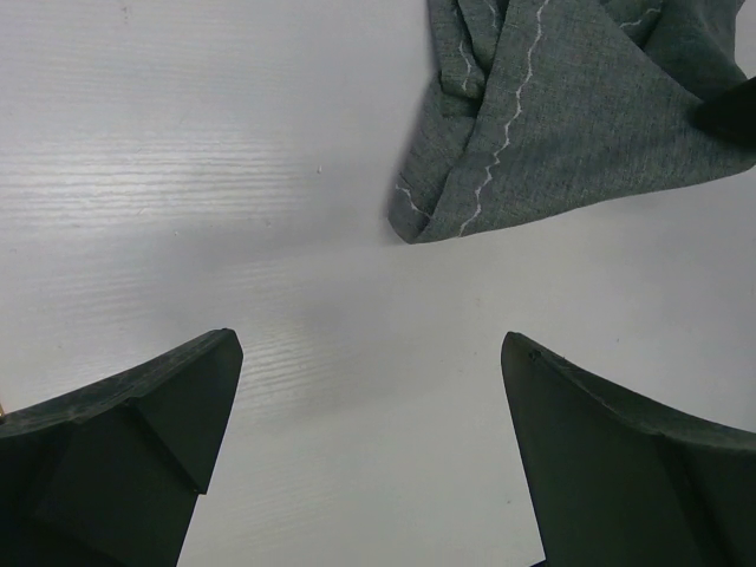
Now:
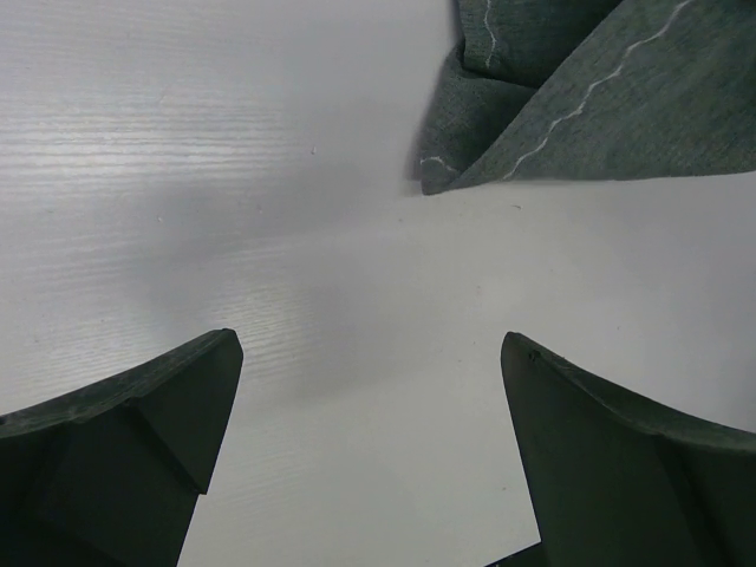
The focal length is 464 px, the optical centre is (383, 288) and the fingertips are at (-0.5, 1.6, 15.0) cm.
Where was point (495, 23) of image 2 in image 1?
[469, 51]
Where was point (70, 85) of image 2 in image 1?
[99, 112]
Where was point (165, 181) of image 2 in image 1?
[183, 198]
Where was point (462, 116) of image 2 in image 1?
[436, 141]
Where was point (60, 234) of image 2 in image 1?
[86, 246]
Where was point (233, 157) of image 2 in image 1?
[244, 176]
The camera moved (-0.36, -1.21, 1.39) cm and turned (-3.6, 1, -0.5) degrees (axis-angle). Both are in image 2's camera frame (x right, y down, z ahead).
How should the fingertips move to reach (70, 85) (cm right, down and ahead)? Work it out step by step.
Same point in image 1: (99, 112)
Lens distortion: small
With the camera's turn undone = (99, 112) rotated by (3.6, -1, 0.5) degrees = (82, 73)
Shift in x = 82 - 70 = 12 px
Pixels from centre = 82 - 383 = -301 px
Depth = (focal length × move right - pixels from centre × move ahead) / shift = (464 × (-0.36) - (-301) × 1.39) / 12 = (-167.04 - (-418.39)) / 12 = 251.35 / 12 = 20.9 cm
Right of the camera ≈ -14.3 cm
Down from the camera ≈ -9.3 cm
From the fingertips = (right, down, depth) - fingertips = (-14.3, -9.3, 20.9) - (-0.5, 1.6, 15.0) = (-13.8, -10.9, 5.9) cm
Between the fingers? no
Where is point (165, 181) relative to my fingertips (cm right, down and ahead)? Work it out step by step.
Same point in image 1: (183, 198)
Lens distortion: small
With the camera's turn undone = (183, 198) rotated by (3.6, -1, 0.5) degrees = (171, 165)
Shift in y = 165 - 181 = -16 px
Pixels from centre = 165 - 288 = -123 px
Depth = (focal length × move down - pixels from centre × move ahead) / shift = (464 × (-1.21) - (-123) × 1.39) / (-16) = (-561.44 - (-170.97)) / (-16) = -390.47 / (-16) = 24.4 cm
Right of the camera = (x - centre x) × depth / focal length = (165 - 383) × 24.4 / 464 = -11.5 cm
Down from the camera = (y - centre y) × depth / focal length = (181 - 288) × 24.4 / 464 = -5.6 cm
From the fingertips = (right, down, depth) - fingertips = (-11.5, -5.6, 24.4) - (-0.5, 1.6, 15.0) = (-11.0, -7.2, 9.4) cm
Between the fingers? no
